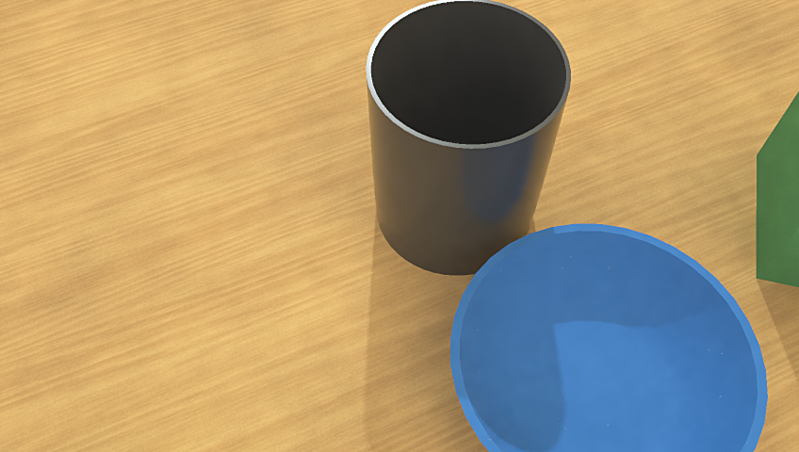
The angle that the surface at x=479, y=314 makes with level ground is 58°.
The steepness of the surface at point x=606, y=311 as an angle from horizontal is 25°.
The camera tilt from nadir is 32°.
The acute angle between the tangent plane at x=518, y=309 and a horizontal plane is 41°.
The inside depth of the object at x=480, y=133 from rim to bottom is 7 cm.
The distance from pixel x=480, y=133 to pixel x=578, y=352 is 10 cm.
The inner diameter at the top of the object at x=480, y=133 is 6 cm.
